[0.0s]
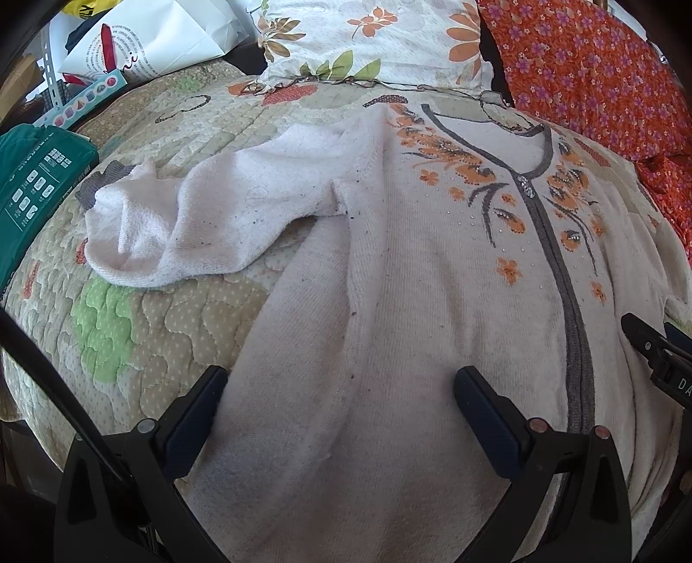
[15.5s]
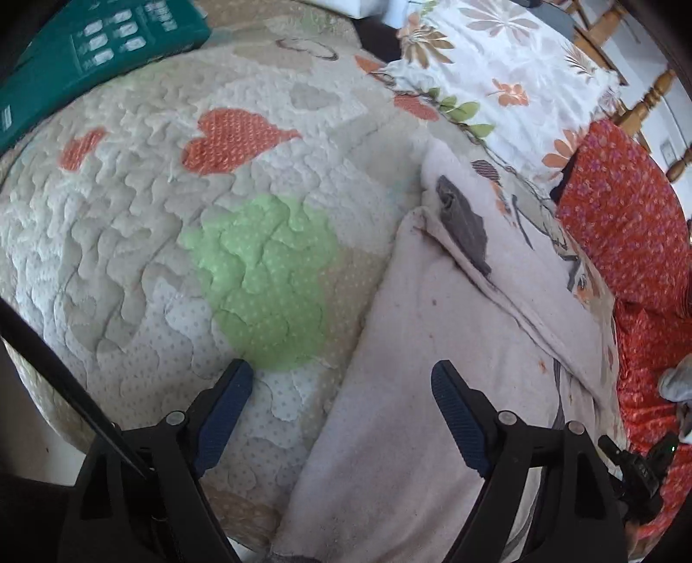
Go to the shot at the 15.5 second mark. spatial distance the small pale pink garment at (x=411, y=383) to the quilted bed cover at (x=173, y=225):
15.7 centimeters
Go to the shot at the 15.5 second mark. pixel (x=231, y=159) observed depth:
15.2 centimeters
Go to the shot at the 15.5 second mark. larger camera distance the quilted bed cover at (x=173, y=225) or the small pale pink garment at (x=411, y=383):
The small pale pink garment
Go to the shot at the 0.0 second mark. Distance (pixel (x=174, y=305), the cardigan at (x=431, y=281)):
14.0 centimeters
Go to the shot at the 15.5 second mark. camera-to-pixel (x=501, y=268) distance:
22.2 centimeters
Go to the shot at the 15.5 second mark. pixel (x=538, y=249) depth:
30.3 centimeters
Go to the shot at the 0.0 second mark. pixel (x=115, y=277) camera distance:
11.8 centimeters
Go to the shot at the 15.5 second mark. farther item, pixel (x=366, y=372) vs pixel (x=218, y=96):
Pixel (x=218, y=96)
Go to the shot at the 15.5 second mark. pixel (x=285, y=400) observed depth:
11.5 centimeters
